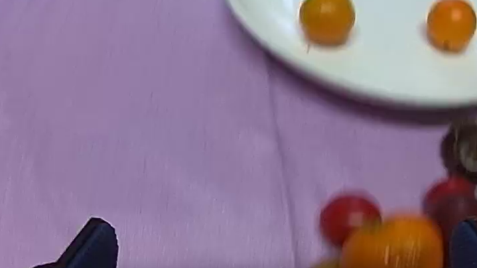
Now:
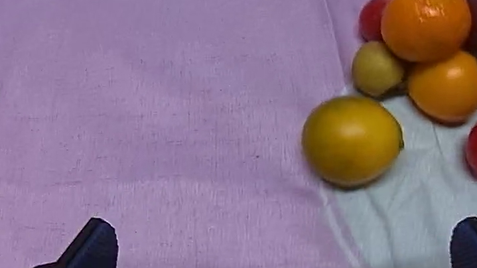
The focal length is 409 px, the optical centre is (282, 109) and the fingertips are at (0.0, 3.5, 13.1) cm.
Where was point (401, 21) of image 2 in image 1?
[365, 265]
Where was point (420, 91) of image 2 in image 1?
out of view
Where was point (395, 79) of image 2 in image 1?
out of view
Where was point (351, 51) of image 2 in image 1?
[309, 252]
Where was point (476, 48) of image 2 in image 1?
out of view
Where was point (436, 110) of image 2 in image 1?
out of view
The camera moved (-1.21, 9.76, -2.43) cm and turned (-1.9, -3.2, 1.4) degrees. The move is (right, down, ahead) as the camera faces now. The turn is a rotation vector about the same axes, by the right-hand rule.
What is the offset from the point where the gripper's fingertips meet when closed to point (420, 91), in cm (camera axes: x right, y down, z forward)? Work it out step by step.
Match in image 1: out of view, so can't triangulate
Estimated depth: about 18.8 cm
Right of the camera: about 6.6 cm
Down from the camera: about -0.9 cm
From the fingertips = (right, down, depth) - fingertips = (6.6, -0.9, 18.8) - (0.0, 3.5, 13.1) = (6.6, -4.4, 5.7) cm
Between the fingers? no
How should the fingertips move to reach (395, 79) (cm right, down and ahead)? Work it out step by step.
Match in image 1: out of view, so can't triangulate
Estimated depth: about 19.2 cm
Right of the camera = (x - centre x) * depth / focal length = (395 - 282) * 19.2 / 409 = 5.3 cm
Down from the camera = (y - centre y) * depth / focal length = (79 - 109) * 19.2 / 409 = -1.4 cm
From the fingertips = (right, down, depth) - fingertips = (5.3, -1.4, 19.2) - (0.0, 3.5, 13.1) = (5.3, -4.9, 6.1) cm
Between the fingers? no
